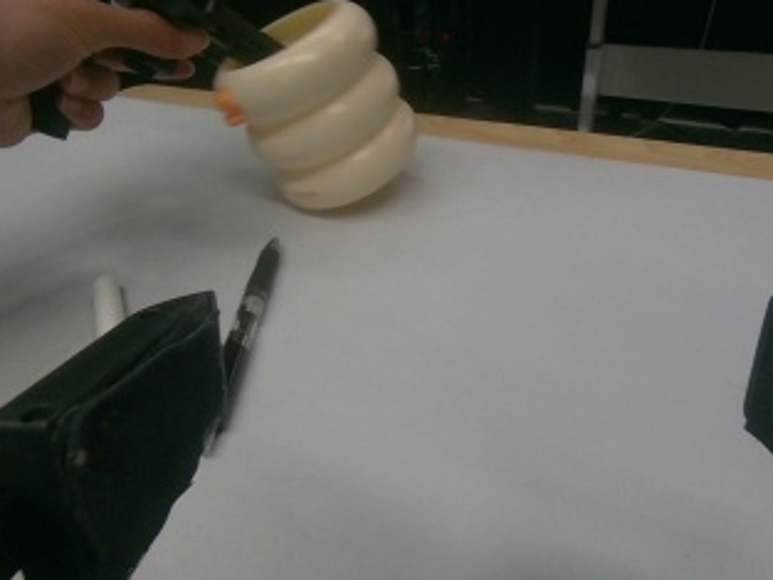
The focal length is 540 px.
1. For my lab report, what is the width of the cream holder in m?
0.096
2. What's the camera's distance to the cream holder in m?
0.306
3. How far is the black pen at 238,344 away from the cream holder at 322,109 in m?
0.143
